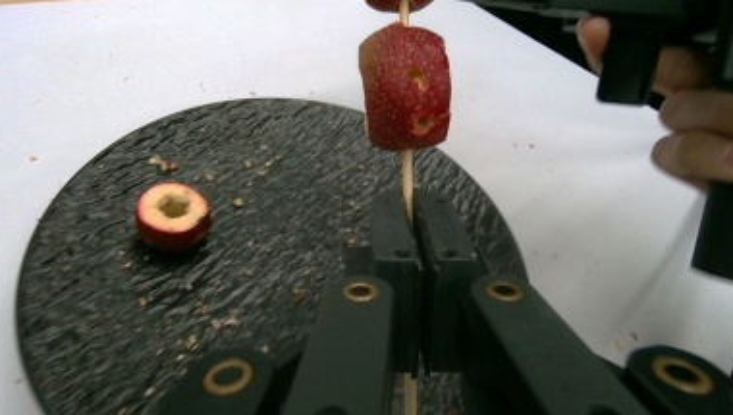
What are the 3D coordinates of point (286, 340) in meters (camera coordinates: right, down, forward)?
(-0.032, 0.052, 0.165)

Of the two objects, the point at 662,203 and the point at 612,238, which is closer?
the point at 612,238

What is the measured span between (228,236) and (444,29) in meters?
0.351

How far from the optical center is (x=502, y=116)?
34.1 cm

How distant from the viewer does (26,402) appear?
14.1 cm

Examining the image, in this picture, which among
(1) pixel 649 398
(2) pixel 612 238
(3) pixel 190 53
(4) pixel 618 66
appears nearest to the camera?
(1) pixel 649 398

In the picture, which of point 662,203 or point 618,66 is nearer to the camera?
point 618,66

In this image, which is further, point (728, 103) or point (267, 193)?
point (267, 193)

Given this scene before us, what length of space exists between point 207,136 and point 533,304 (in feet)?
0.655

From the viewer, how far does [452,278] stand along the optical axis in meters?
0.077

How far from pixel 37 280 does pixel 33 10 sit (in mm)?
259

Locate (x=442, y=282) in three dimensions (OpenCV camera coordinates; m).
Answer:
(0.014, 0.014, 0.077)

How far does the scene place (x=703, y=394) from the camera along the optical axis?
53 mm

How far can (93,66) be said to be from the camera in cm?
27.0

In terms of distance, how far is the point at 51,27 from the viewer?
289 mm

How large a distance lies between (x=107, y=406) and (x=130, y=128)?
0.536 ft

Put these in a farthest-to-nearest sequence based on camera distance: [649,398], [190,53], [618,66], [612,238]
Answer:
[190,53], [612,238], [618,66], [649,398]

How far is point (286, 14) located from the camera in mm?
381

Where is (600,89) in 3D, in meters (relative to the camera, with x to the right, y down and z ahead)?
(0.087, -0.044, 0.155)

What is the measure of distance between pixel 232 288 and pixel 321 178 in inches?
3.16

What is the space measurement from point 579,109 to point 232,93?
303 millimetres

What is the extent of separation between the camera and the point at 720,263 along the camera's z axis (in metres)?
0.134

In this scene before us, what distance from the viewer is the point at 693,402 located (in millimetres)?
52
